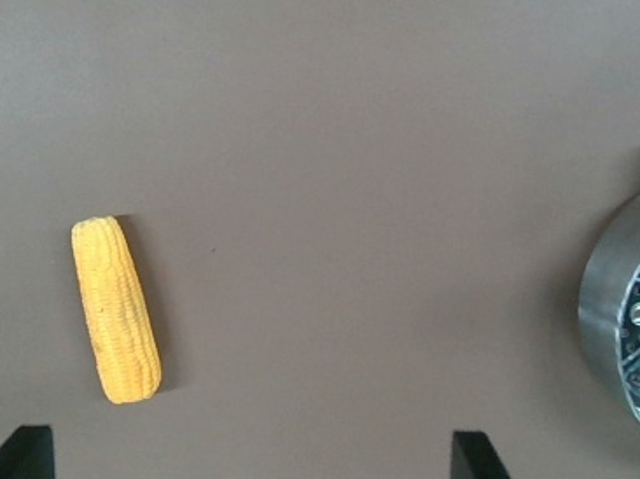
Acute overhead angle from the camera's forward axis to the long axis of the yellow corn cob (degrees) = 7°
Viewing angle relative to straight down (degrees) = 11°
